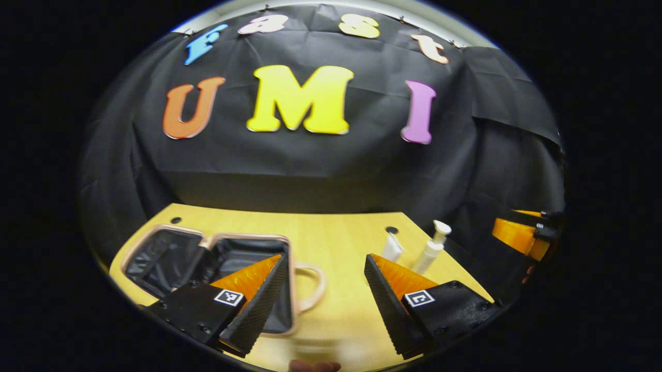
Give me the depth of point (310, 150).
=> 48.8 cm.
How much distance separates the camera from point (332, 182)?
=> 54.6 cm.
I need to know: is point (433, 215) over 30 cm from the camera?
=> Yes.
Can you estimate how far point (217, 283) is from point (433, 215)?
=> 83.4 cm.
